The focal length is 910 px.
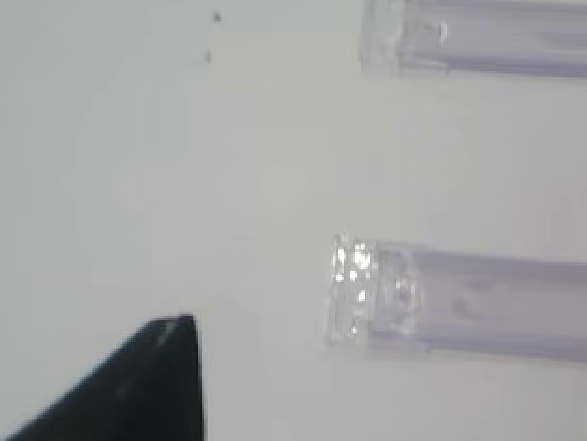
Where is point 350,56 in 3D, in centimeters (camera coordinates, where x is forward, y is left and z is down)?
(36.7, -2.3, -6.6)

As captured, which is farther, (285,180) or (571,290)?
(285,180)

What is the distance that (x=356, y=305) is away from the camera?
0.325 metres

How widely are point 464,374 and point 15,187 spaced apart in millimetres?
181

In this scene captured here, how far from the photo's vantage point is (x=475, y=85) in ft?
1.165

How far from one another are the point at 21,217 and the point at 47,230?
0.039ft

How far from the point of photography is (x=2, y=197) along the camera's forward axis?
360 millimetres

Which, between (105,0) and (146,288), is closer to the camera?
(146,288)

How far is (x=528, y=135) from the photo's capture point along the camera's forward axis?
34.4cm

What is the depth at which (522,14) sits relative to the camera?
14.41 inches

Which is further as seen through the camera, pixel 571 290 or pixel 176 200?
pixel 176 200

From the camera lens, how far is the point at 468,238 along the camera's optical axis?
0.330m

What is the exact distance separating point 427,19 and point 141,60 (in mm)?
118

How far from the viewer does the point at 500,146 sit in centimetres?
34.3

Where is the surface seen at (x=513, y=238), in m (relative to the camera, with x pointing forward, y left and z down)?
(0.328, -0.080, 0.007)

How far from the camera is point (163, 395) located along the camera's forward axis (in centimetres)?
10.5

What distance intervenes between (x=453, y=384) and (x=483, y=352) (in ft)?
0.049

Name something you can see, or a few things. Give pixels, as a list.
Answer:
- clear holders [494,296]
